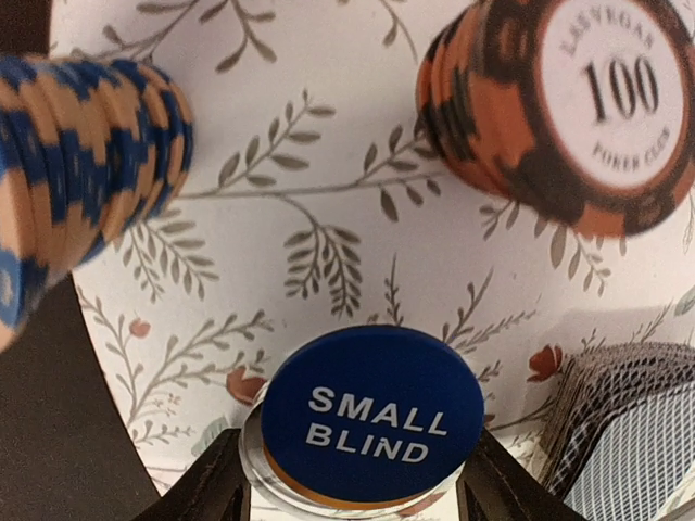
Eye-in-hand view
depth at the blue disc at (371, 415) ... 7 cm.
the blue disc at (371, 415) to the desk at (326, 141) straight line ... 6 cm.
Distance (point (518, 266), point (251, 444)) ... 8 cm.
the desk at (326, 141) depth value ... 7 cm.
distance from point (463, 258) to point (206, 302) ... 6 cm.
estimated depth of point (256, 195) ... 8 cm.
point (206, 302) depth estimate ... 8 cm.
